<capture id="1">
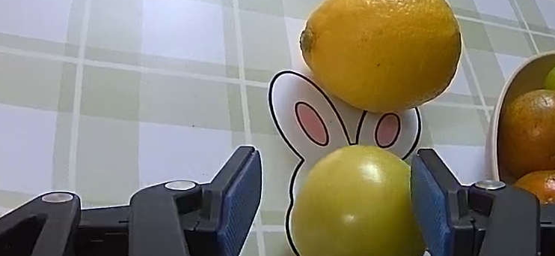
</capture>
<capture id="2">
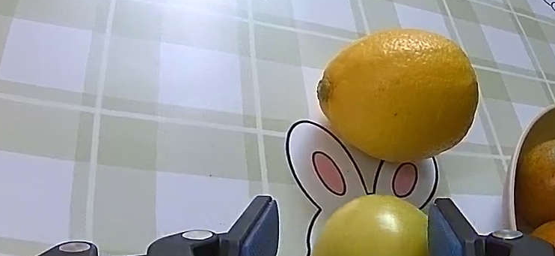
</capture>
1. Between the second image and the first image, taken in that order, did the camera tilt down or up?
down
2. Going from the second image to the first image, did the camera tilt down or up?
down
